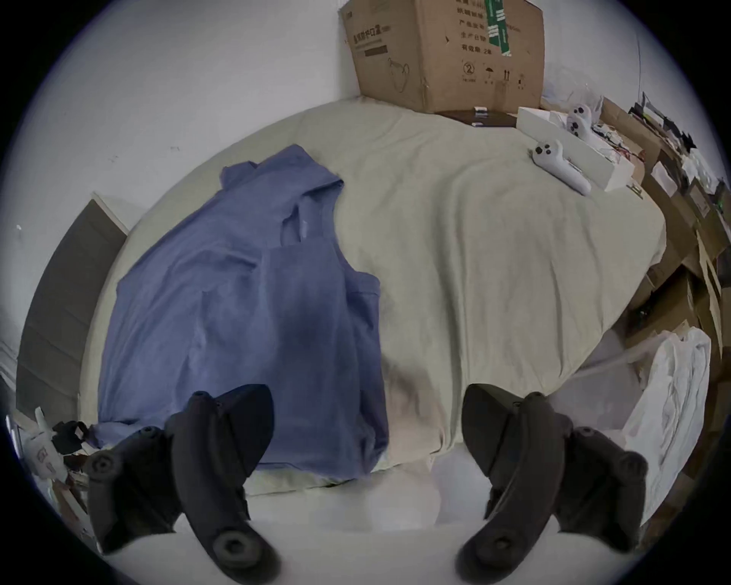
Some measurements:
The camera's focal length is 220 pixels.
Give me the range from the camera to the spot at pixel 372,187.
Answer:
26.4 centimetres
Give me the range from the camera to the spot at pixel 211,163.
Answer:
64.3 centimetres
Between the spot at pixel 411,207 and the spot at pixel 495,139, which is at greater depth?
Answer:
the spot at pixel 495,139
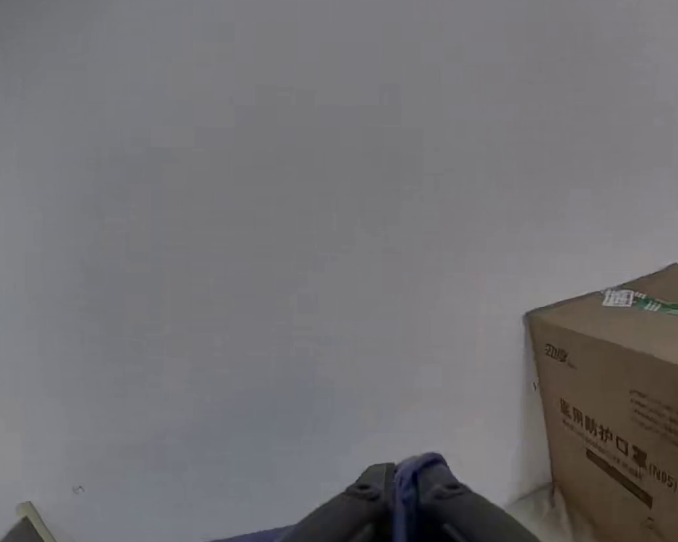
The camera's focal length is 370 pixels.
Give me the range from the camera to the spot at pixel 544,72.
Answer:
73.4 centimetres
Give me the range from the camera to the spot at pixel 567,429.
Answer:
64.9 centimetres
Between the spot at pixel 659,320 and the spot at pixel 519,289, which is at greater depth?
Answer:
the spot at pixel 519,289
